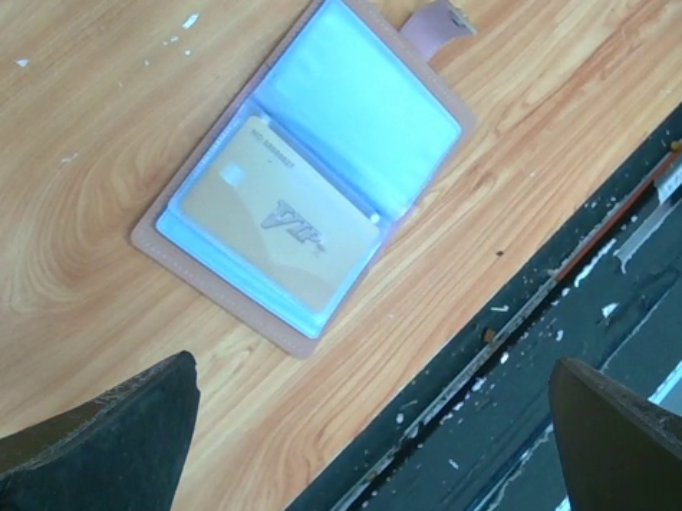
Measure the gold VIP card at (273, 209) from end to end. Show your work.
True size ≈ 8.4 cm
Opposite edges: (214, 159), (349, 272)
Apparent size = √((349 − 214)² + (272 − 159)²) = 176 px
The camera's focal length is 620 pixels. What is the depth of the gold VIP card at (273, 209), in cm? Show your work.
Distance from the camera = focal length × true size ÷ apparent size = 620 × 8.4 ÷ 176 = 29.6 cm
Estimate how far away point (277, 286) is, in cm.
29.7
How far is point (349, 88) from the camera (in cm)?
29.8
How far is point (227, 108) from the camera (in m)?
0.28
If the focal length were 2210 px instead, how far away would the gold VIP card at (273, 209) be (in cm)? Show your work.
Distance from the camera = focal length × true size ÷ apparent size = 2210 × 8.4 ÷ 176 = 105.5 cm
